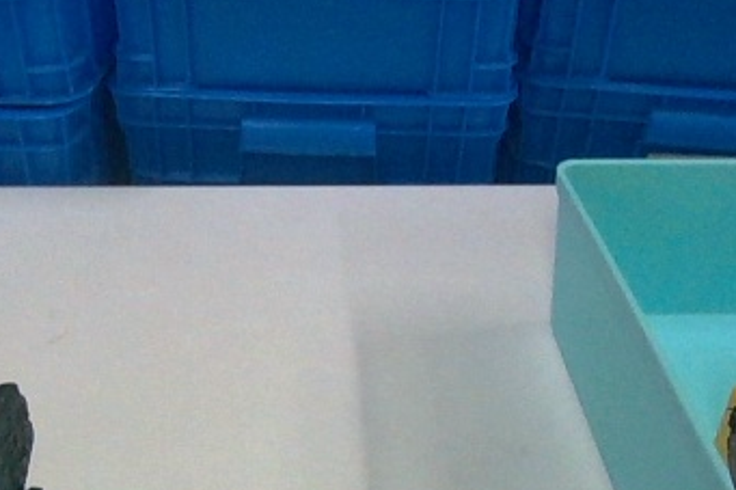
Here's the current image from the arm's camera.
(1) How much space is there between your fingertips and the blue box seen at 644,372? (Unit: meters)
Solution: About 0.273m.
